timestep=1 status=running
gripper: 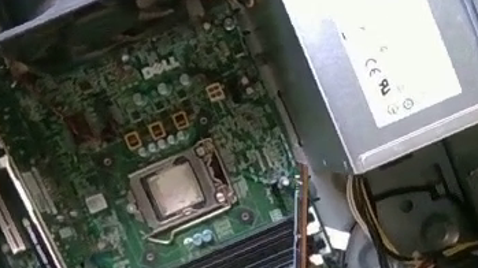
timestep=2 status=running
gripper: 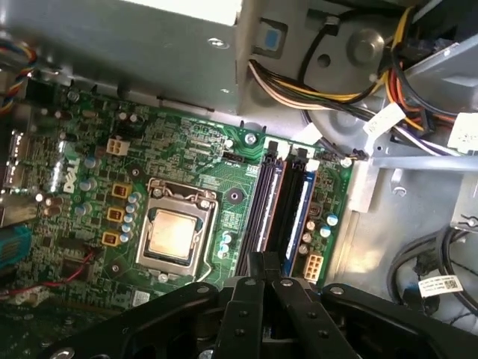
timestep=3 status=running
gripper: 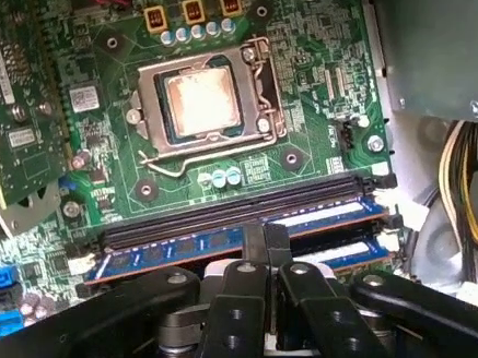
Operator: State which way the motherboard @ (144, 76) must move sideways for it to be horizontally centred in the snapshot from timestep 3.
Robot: right
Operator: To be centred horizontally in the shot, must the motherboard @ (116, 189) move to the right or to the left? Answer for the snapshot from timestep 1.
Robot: right
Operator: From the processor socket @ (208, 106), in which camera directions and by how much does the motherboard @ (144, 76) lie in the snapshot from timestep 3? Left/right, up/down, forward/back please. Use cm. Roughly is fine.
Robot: left 3, up 1 and back 0
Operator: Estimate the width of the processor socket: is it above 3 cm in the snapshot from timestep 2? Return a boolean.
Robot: True
